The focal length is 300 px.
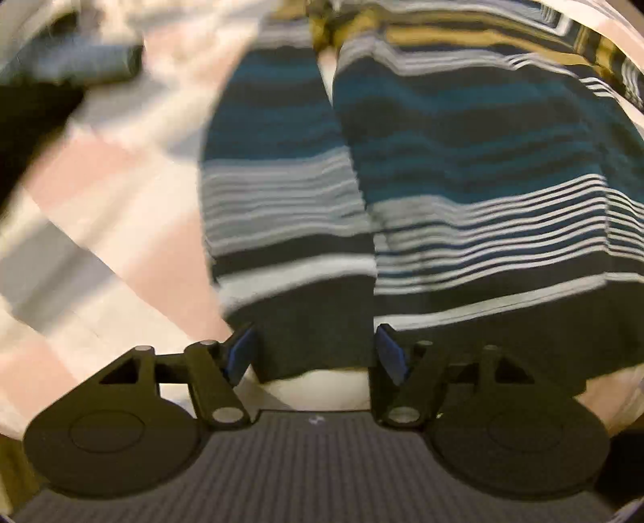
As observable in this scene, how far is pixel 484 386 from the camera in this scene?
6.6cm

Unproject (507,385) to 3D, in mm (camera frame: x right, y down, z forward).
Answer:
(50, 32, 64)

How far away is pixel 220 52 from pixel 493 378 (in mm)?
375

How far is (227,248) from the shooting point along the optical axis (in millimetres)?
190

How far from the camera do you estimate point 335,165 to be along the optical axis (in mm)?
197

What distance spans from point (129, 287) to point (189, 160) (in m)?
0.11

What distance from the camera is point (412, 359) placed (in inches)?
3.71

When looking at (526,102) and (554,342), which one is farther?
(526,102)

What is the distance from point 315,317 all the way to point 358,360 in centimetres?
3.5

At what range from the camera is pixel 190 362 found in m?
0.08

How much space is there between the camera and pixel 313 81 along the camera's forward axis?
22.7 cm

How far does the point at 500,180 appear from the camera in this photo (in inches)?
6.90

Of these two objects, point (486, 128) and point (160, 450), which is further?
point (486, 128)

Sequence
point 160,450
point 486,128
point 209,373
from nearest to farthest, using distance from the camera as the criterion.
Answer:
point 160,450 < point 209,373 < point 486,128

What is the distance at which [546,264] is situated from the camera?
6.10 inches

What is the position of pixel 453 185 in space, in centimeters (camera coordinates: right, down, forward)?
(8.7, -5.1, 17.9)

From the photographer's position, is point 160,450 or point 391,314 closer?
point 160,450

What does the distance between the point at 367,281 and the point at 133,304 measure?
0.550 ft

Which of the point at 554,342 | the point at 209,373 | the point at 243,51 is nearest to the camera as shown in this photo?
the point at 209,373

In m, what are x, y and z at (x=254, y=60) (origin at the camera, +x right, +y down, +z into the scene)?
(-0.065, -0.203, 0.249)

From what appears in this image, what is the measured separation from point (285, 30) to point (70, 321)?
364 millimetres

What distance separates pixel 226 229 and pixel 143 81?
28.3cm

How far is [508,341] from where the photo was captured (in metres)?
0.15
